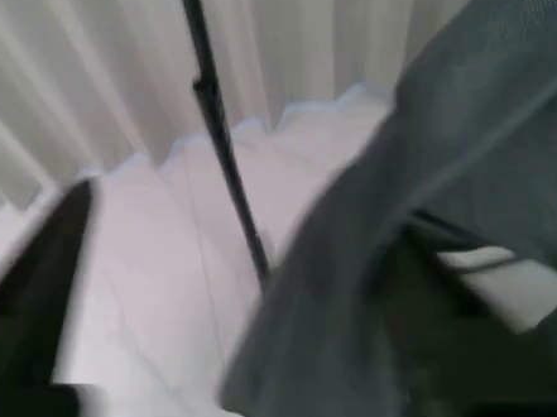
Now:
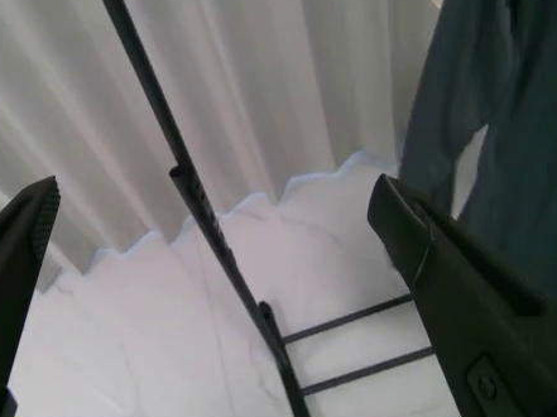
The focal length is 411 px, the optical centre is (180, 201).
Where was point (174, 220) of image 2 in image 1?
[163, 144]
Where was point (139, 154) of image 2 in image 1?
[132, 68]
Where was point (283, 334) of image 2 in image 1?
[270, 265]
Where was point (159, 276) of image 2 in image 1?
[145, 199]
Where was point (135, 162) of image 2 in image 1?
[127, 77]
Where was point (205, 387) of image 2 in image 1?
[189, 309]
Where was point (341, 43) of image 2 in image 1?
out of view
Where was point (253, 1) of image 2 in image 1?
out of view
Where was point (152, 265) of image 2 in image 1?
[137, 188]
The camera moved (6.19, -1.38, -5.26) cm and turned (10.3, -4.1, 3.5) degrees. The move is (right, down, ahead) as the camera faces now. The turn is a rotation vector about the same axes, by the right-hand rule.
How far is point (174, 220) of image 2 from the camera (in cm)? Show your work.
Match in image 1: (163, 144)
Lens distortion: small
Corrected for the turn = (163, 144) rotated by (-10.3, 4.1, -3.5) degrees = (191, 218)
Shift in x = 191 - 174 = 17 px
Pixels from centre = 191 - 180 = 11 px
Depth = (focal length * move right - pixels from centre * move ahead) / shift = (411 * 6.19 - 11 * (-5.26)) / 17 = (2544.09 - (-57.86)) / 17 = 2601.95 / 17 = 153.1 cm
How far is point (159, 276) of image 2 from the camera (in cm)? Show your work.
Match in image 1: (145, 199)
Lens distortion: small
Corrected for the turn = (145, 199) rotated by (-10.3, 4.1, -3.5) degrees = (176, 275)
Shift in x = 176 - 159 = 17 px
Pixels from centre = 176 - 180 = -4 px
Depth = (focal length * move right - pixels from centre * move ahead) / shift = (411 * 6.19 - (-4) * (-5.26)) / 17 = (2544.09 - 21.04) / 17 = 2523.05 / 17 = 148.4 cm
